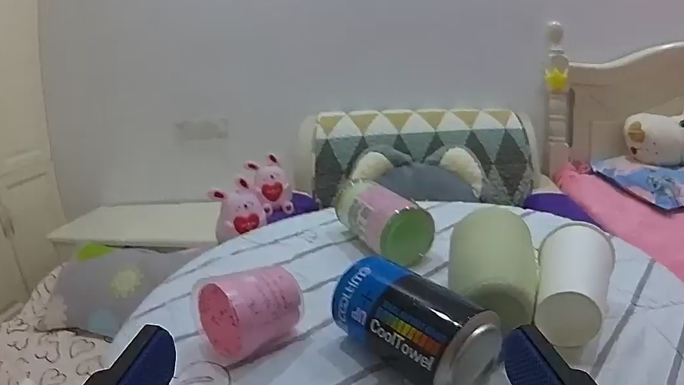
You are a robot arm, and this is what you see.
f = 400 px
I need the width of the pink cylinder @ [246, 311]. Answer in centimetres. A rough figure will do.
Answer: Close to 6 cm.
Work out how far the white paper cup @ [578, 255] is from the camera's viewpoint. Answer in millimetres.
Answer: 262 mm, roughly.
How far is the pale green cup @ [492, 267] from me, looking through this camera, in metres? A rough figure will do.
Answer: 0.27 m from the camera.
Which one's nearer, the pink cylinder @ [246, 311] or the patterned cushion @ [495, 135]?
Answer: Looks like the pink cylinder.
